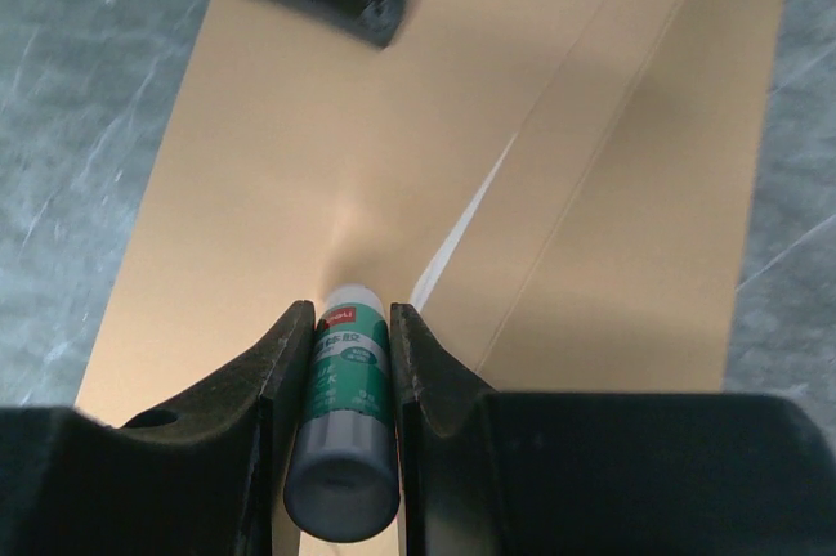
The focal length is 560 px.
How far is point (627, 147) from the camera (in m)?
0.149
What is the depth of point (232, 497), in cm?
6.4
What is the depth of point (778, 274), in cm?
15.6
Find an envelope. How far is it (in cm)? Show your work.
Pixel: (555, 104)
Edges: (149, 188), (754, 153)
Apparent span = √((754 − 149)² + (188 − 153)²) = 606 px
True span ≈ 16.7 cm
Depth = focal length × true span ÷ apparent span = 560 × 16.7 ÷ 606 = 15.4 cm
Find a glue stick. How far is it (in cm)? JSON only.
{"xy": [343, 469], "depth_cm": 9.3}
